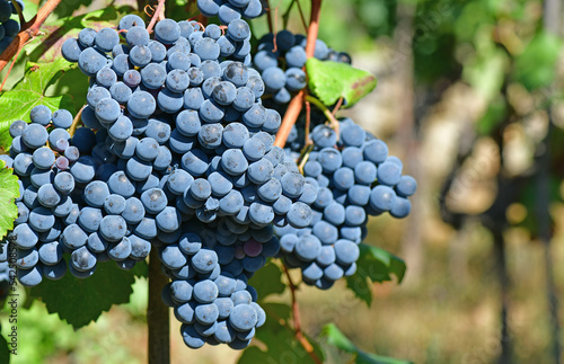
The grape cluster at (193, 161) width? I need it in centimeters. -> Approximately 10.7 cm.
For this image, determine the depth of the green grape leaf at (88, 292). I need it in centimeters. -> Approximately 59.8 cm.
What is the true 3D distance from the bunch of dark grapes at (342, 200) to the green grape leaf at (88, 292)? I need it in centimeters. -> Approximately 17.3 cm.
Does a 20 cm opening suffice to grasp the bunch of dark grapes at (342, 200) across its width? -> Yes.
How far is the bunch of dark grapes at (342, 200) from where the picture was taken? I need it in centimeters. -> Approximately 57.6 cm.
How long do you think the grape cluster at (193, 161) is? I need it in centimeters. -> Approximately 17.4 cm.
